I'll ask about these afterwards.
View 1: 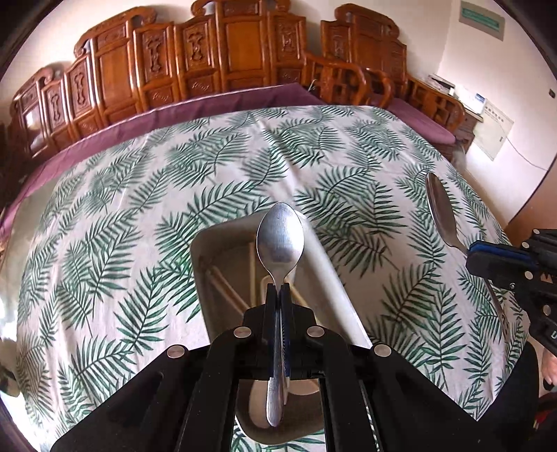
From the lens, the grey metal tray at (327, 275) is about 199 mm away.
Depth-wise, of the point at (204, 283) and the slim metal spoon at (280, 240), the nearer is the slim metal spoon at (280, 240).
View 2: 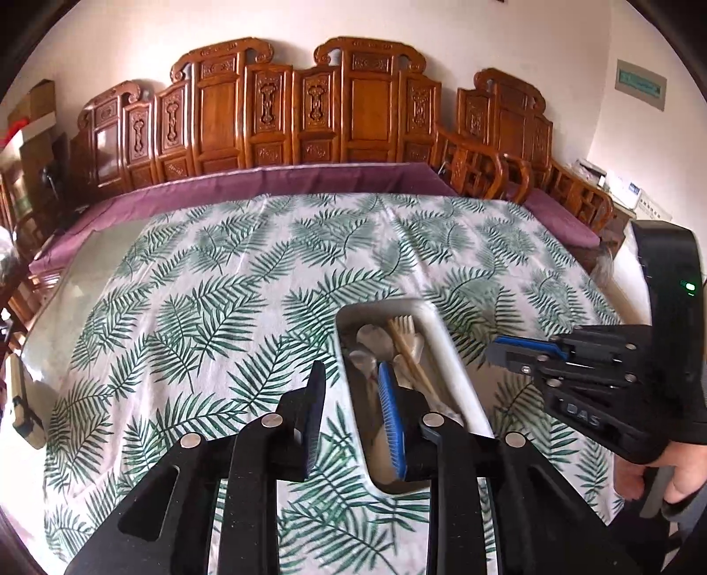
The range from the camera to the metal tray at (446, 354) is 291 mm.
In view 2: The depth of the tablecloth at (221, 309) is 358 mm.
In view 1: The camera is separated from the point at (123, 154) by 389 mm.
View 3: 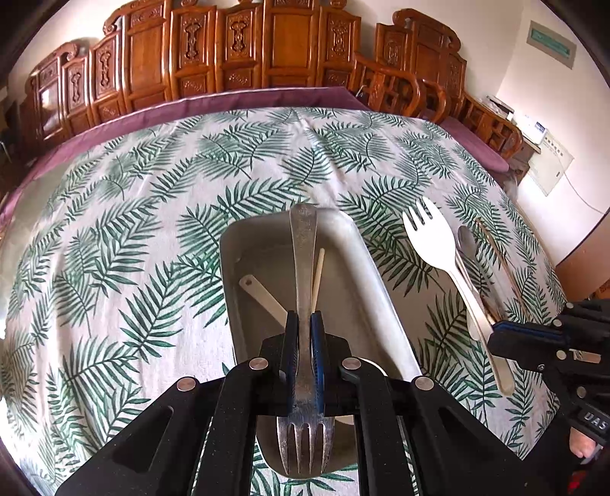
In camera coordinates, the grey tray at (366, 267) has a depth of 201 mm.
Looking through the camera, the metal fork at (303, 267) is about 142 mm away.
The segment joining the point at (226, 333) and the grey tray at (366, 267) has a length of 139 mm.
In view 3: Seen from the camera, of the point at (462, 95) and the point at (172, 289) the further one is the point at (462, 95).
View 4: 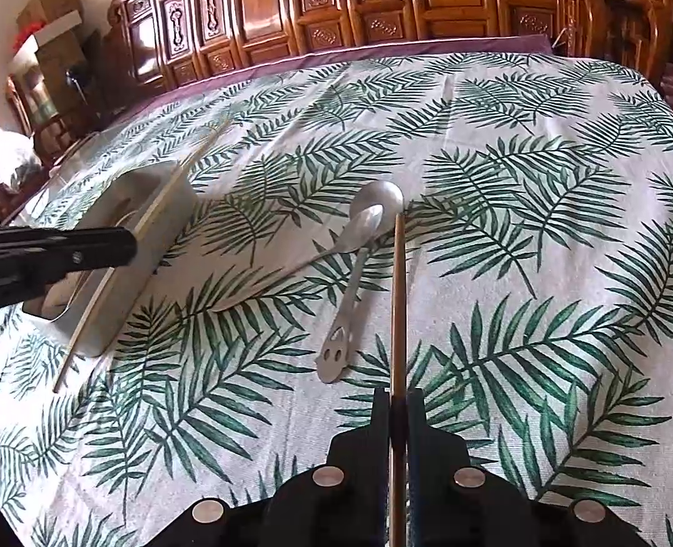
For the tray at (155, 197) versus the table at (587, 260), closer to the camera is the table.
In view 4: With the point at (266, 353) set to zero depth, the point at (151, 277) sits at 96 mm.
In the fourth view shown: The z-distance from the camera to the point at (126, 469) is 205 mm.
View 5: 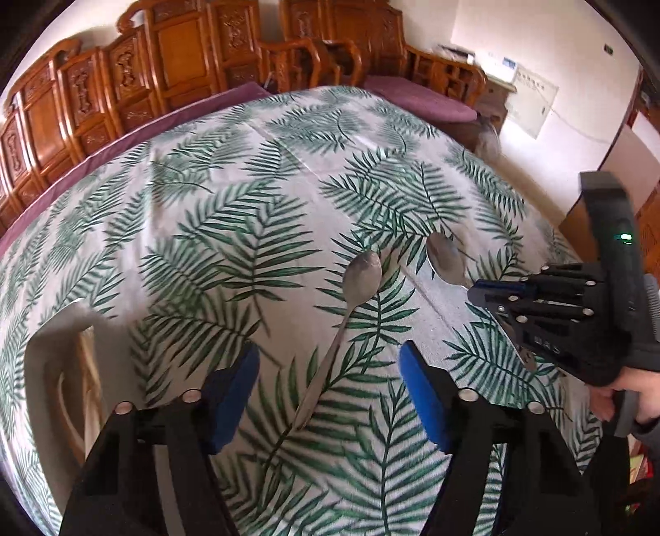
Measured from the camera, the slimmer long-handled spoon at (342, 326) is 186 mm away.
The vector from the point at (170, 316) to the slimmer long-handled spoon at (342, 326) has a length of 142 mm.
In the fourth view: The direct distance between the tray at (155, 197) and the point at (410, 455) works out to 337 mm.
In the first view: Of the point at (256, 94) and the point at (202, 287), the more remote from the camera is the point at (256, 94).
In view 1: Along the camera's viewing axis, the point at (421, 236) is 285 mm out.
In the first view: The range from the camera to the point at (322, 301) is 221 mm.
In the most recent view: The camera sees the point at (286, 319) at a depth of 186 mm.
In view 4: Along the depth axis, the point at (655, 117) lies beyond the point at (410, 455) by 237 mm.
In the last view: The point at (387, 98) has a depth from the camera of 687 mm.
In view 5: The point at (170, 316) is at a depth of 180 mm.
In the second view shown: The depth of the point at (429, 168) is 1134 mm.
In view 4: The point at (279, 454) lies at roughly 189 mm from the camera.
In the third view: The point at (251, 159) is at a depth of 341 mm.
